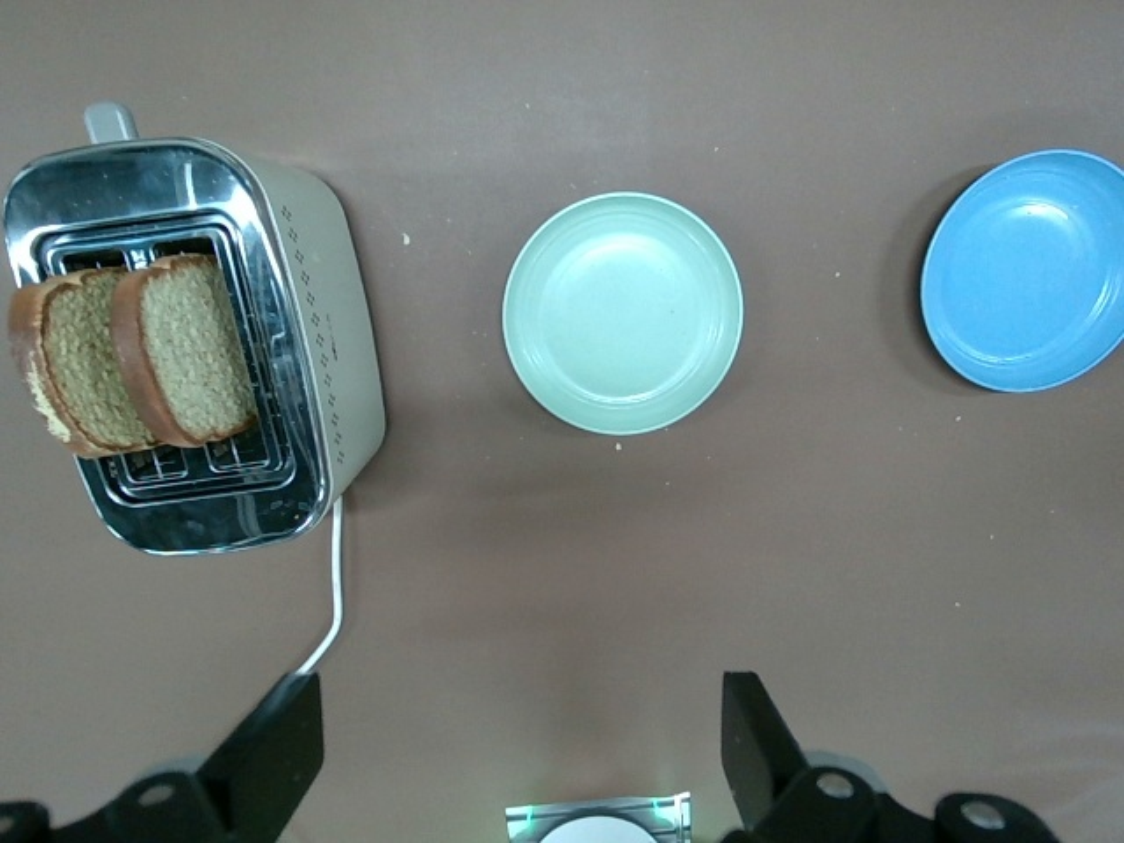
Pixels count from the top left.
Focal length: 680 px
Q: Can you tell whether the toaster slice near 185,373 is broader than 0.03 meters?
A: yep
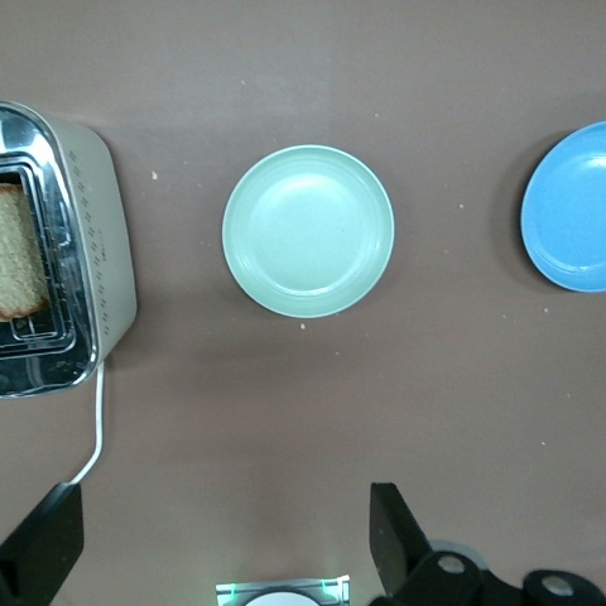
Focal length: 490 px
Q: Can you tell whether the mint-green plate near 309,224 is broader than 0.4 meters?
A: nope
